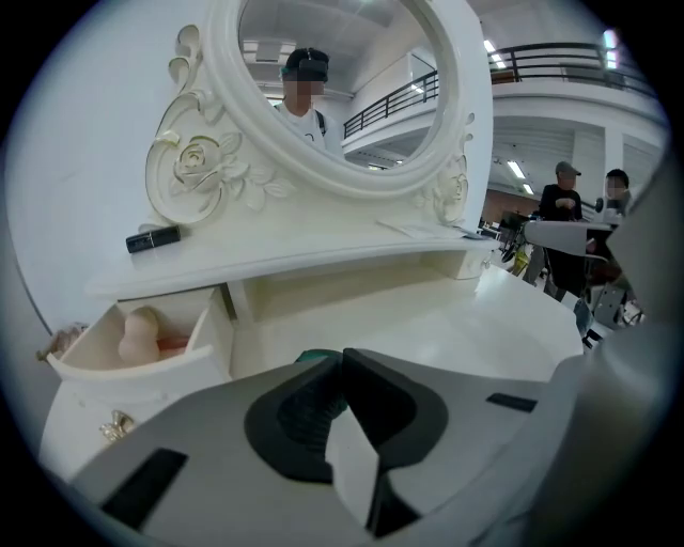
The surface at x=327, y=153 is how far from the surface at x=387, y=238 in centimetres? ~14.8cm
Depth reading at the surface at x=404, y=200 in centimetres? ~29.3cm
From the camera, how far is the surface at x=359, y=142 in centimetres? ~437.2cm
Determine whether the surface at x=447, y=207 is located at a distance greater than 20cm from the camera. Yes
Which one is more distant from the lens: the surface at x=327, y=153 or the surface at x=231, y=274? The surface at x=327, y=153
Could you estimate how far the surface at x=387, y=238 is from the camera in centimetres? ~20.5cm
